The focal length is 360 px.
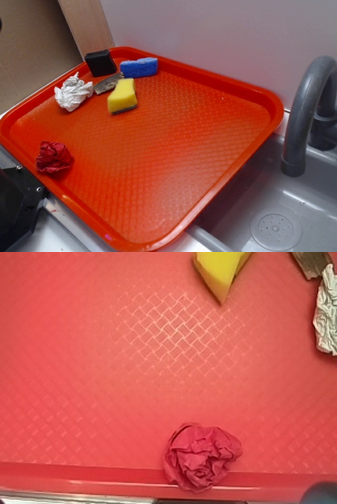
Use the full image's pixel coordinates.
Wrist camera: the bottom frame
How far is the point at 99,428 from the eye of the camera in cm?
28.9

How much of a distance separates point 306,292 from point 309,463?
0.464 feet

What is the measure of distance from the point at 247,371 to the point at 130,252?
13.9 centimetres

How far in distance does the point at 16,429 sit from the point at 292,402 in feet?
0.736

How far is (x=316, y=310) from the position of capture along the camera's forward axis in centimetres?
29.3

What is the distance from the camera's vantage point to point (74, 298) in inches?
11.81

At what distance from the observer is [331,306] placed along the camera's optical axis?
11.33 inches

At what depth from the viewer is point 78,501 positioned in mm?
284

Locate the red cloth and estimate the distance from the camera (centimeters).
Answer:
(202, 457), 26.3 centimeters

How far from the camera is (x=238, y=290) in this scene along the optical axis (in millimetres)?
306

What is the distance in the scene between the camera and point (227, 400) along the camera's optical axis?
0.296 meters

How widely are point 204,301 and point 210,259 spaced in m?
0.039

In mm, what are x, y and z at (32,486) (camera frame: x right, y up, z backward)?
(-105, -83, -271)

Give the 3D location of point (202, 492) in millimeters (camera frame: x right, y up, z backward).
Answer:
(26, -86, -273)

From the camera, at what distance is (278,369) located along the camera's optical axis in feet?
0.987
